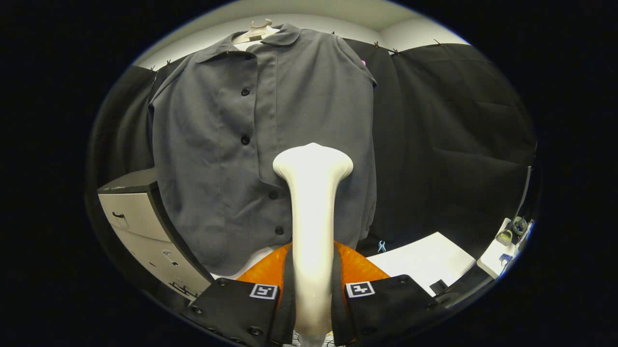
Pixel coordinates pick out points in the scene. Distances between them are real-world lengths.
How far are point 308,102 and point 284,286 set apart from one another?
279 millimetres

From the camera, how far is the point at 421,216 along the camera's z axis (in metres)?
0.969

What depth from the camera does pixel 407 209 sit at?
1.071 meters

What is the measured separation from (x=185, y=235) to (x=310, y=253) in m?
0.263

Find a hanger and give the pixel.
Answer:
(256, 30)

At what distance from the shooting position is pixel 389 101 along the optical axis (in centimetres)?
90.3

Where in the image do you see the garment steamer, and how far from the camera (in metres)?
(313, 226), 0.123 metres

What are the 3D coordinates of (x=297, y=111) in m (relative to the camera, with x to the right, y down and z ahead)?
(-0.024, -0.130, 0.240)

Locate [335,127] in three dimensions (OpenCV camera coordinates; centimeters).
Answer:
(3.8, -9.9, 24.7)

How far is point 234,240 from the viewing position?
0.764 ft

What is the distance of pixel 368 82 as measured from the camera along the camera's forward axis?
0.721ft

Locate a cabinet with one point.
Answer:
(140,217)

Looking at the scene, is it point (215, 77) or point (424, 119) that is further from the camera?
point (424, 119)

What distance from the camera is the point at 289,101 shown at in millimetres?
235

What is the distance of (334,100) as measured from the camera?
0.782 ft

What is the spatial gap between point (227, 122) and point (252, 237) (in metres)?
0.229

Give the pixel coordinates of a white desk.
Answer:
(425,260)

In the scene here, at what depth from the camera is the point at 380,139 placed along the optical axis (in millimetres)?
980

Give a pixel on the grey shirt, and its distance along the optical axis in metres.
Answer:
(260, 144), 0.238 metres

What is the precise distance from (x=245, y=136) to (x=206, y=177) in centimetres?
10.8

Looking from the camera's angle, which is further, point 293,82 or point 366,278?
point 293,82

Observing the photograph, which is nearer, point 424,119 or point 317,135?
point 317,135
